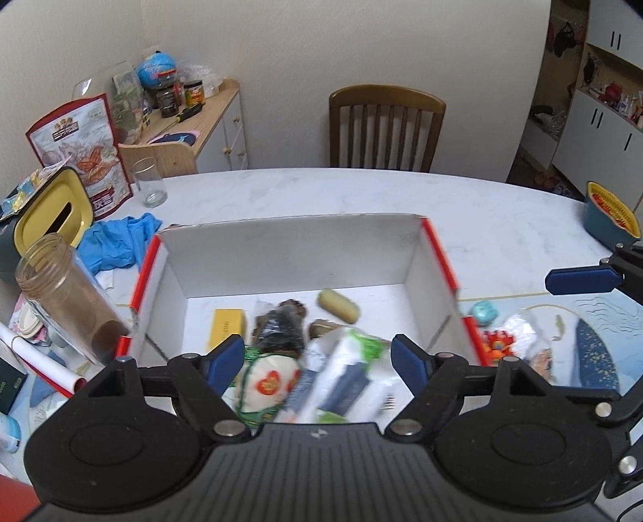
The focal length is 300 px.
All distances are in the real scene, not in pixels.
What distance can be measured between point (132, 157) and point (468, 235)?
2.156ft

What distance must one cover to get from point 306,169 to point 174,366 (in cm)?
51.8

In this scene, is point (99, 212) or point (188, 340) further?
point (99, 212)

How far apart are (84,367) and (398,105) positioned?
117.6 centimetres

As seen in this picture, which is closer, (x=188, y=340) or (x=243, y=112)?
(x=188, y=340)

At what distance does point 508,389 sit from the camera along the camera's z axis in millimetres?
69

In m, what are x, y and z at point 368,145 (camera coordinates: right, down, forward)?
(0.205, -0.489, 1.132)

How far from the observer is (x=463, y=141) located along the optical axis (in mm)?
1163

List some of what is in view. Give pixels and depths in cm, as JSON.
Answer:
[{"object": "yellowish roll", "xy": [338, 305], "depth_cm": 32.7}, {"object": "white table", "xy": [362, 192], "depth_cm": 50.4}]

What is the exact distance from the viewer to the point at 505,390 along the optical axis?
2.71 inches

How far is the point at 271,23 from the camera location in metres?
0.780

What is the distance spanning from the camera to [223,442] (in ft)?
0.180

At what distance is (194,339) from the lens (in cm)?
31.4

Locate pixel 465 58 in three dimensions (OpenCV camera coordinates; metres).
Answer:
(0.587, -0.829, 0.870)

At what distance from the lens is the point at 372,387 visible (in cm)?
23.0

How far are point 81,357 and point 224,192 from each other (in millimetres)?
360

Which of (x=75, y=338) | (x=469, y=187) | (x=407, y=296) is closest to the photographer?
(x=75, y=338)

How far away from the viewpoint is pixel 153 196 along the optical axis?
0.471 metres
